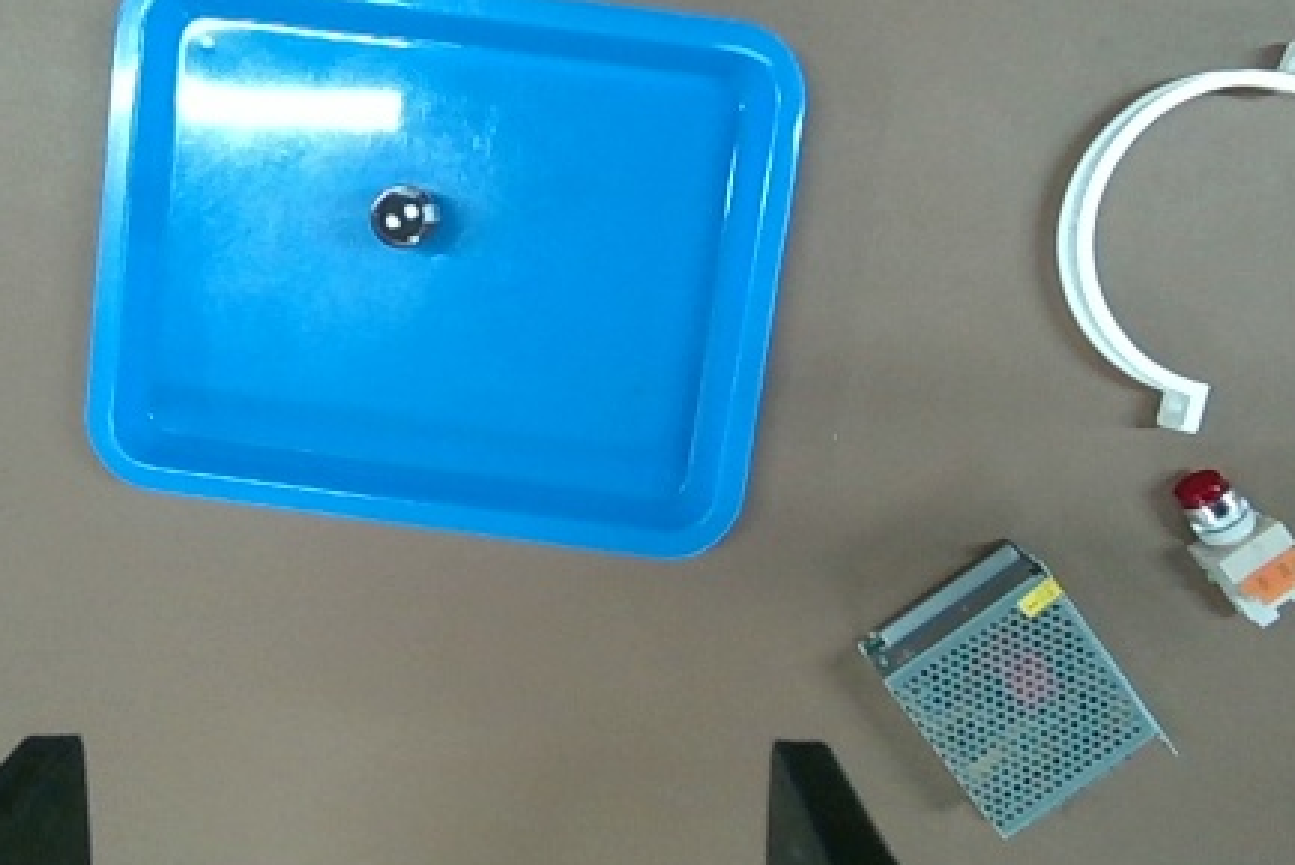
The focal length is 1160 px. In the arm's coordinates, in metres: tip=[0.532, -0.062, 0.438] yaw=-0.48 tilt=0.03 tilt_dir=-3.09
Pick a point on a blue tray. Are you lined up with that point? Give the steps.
Blue tray: at (512, 345)
Going straight down, the gripper lands at: (500, 399)
Gap right in the image ~ 0.007 m
Gap up in the image ~ 0.028 m
Image right, in the arm's axes = (cos(yaw), sin(yaw)) = (cos(-0.48), sin(-0.48)) = (0.887, -0.462)
Image up, in the arm's axes = (-sin(yaw), cos(yaw)) = (0.462, 0.887)
Move = gap right * image right + gap up * image up = 0.007 * (0.887, -0.462) + 0.028 * (0.462, 0.887) = (0.019, 0.022) m
Target = tip + move = (0.532, -0.062) + (0.019, 0.022) = (0.551, -0.040) m
Distance to move = sqrt(0.019**2 + 0.022**2) = 0.029 m
Lined up (within 0.02 m)? 0.029 >= 0.02, so no
